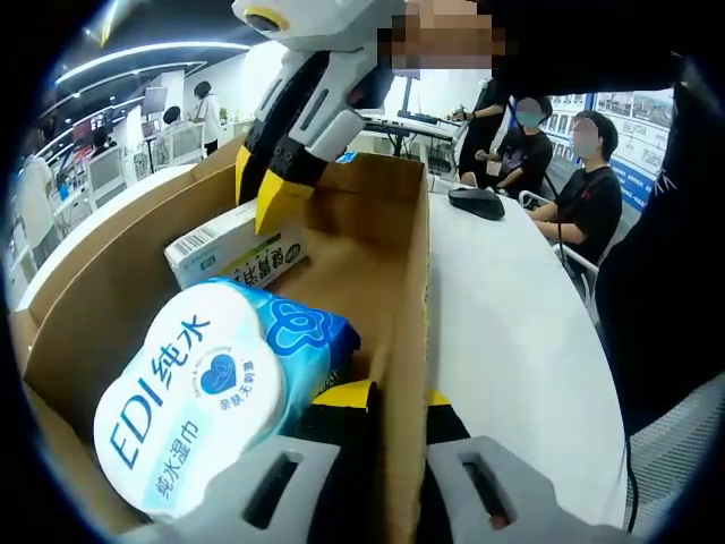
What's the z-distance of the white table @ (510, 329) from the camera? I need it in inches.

7

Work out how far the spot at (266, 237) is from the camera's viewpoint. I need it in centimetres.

15

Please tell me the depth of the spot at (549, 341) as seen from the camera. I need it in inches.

6

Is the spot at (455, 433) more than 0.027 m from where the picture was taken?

yes

